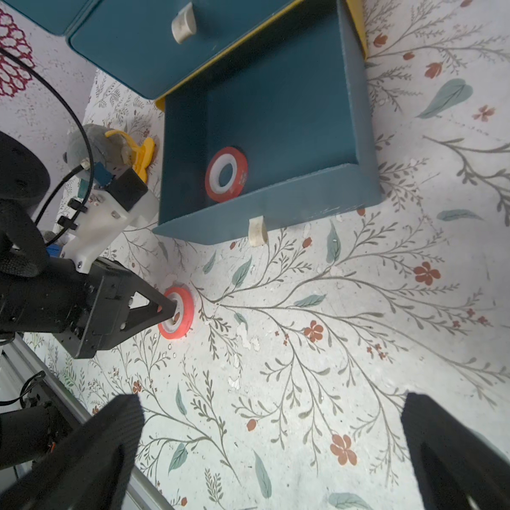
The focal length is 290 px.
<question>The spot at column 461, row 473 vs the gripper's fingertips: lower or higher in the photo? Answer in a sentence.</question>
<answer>The spot at column 461, row 473 is lower in the photo.</answer>
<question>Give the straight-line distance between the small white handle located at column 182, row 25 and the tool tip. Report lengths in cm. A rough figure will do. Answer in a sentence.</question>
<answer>The small white handle located at column 182, row 25 is located 21cm from the end effector's fingertips.</answer>
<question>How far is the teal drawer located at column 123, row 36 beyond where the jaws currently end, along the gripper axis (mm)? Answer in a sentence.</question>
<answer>For the fingertips to be even with the teal drawer located at column 123, row 36, the arm must advance 187mm.</answer>
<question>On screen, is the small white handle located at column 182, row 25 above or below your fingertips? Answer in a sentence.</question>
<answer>In the 2D image, the small white handle located at column 182, row 25 is above the fingertips.</answer>
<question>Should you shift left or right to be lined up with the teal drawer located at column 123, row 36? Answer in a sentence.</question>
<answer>Relative to the end effector, the teal drawer located at column 123, row 36 falls on the left.</answer>
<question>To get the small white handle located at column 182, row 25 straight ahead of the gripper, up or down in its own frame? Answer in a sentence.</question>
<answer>For pointing at the small white handle located at column 182, row 25, the required vertical shift in the gripper frame is up.</answer>
